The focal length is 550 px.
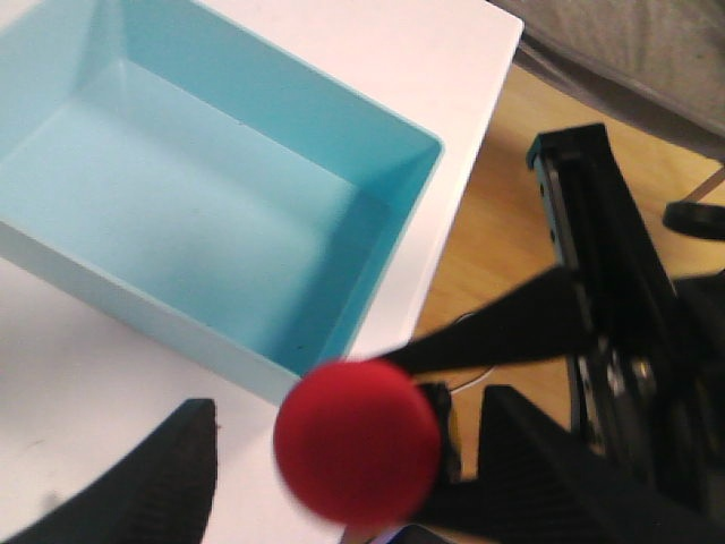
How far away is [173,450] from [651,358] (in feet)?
0.378

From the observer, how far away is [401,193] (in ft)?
1.535

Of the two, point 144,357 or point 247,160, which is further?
point 247,160

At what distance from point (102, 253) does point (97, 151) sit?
0.092 metres

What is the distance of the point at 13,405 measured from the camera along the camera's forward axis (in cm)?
36.9

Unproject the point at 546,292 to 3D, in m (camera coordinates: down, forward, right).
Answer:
(0.013, 0.159, 0.052)

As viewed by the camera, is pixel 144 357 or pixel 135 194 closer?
pixel 144 357

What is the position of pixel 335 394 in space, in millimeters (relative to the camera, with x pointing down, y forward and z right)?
(36, 137, -7)

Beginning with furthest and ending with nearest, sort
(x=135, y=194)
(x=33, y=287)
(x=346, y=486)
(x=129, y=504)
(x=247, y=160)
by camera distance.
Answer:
(x=247, y=160), (x=135, y=194), (x=33, y=287), (x=346, y=486), (x=129, y=504)

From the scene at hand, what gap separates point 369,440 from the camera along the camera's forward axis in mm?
134

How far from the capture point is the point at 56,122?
1.500 feet

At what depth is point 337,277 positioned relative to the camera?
0.467 metres

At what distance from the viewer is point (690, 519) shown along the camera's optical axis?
0.218ft

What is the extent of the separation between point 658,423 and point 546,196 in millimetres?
77

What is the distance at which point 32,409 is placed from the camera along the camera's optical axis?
371 millimetres

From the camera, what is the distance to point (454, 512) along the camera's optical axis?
138 millimetres

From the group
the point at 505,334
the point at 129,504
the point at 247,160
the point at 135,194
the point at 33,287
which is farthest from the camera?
the point at 247,160

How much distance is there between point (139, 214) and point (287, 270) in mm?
124

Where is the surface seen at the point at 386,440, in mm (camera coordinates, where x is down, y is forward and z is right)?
(47, 135, 6)

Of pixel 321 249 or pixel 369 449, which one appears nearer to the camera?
pixel 369 449

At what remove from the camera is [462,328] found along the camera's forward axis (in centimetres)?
16.0

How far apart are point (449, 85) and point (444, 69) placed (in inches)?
0.83

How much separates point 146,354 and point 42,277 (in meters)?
0.091
